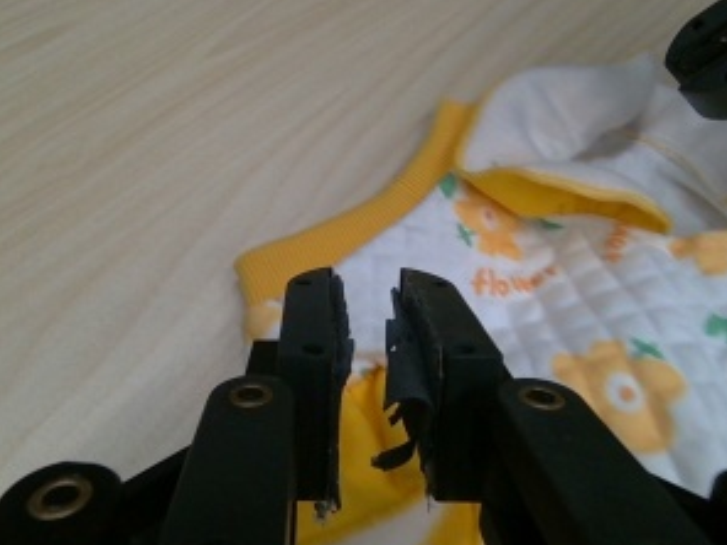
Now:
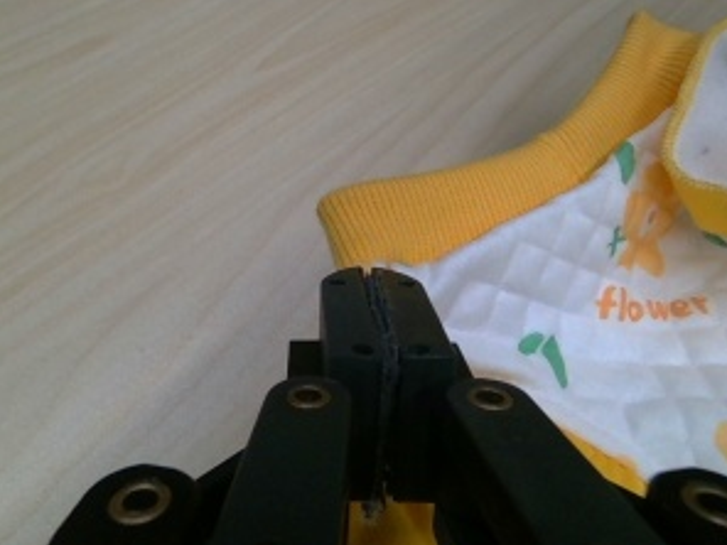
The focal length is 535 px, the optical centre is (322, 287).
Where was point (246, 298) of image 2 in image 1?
[199, 267]
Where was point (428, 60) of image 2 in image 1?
[369, 43]
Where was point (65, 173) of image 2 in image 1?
[23, 157]
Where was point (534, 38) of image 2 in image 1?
[469, 21]
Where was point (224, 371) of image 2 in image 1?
[179, 335]
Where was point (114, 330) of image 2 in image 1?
[74, 301]
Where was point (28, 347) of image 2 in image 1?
out of view
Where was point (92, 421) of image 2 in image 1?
[55, 384]
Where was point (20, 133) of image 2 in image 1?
out of view
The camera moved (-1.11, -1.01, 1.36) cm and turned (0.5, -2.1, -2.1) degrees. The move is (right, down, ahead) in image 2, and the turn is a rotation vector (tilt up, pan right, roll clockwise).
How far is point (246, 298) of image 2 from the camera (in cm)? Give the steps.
Match in image 1: (199, 267)
Lens distortion: small
Corrected for the turn = (199, 267) rotated by (-0.5, 2.1, 2.1) degrees = (220, 268)
Parallax in y = 268 - 298 = -30 px
Pixels from centre = 268 - 287 = -19 px
Depth = (focal length * move down - pixels from centre * move ahead) / parallax = (535 * (-1.01) - (-19) * 1.36) / (-30) = (-540.35 - (-25.84)) / (-30) = -514.51 / (-30) = 17.2 cm
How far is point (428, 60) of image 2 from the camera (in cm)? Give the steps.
Match in image 1: (369, 43)
Lens distortion: small
Corrected for the turn = (369, 43) rotated by (-0.5, 2.1, 2.1) degrees = (397, 50)
Parallax in x = 397 - 428 = -31 px
Pixels from centre = 397 - 322 = 75 px
Depth = (focal length * move right - pixels from centre * move ahead) / parallax = (535 * (-1.11) - 75 * 1.36) / (-31) = (-593.85 - 102) / (-31) = -695.85 / (-31) = 22.4 cm
